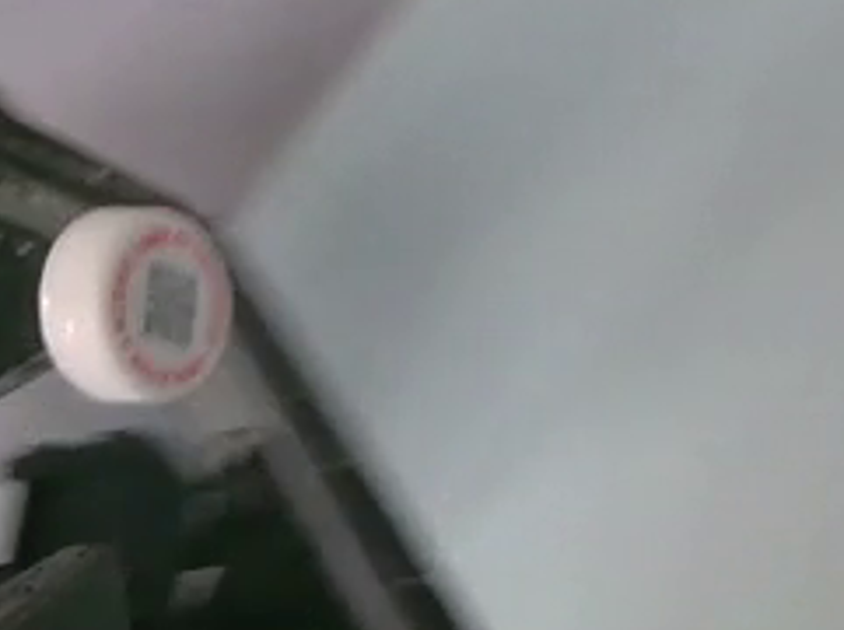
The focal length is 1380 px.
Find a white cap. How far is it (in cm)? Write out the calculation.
Pixel: (134, 288)
Opposite edges: (40, 304), (232, 304)
Span in pixels = 232 - 40 = 192 px
Actual span ~ 3.2 cm
Depth = focal length * actual span / span in pixels = 1380 * 3.2 / 192 = 23.0 cm
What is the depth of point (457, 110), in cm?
70.0
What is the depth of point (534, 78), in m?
0.670
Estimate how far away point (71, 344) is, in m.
0.208
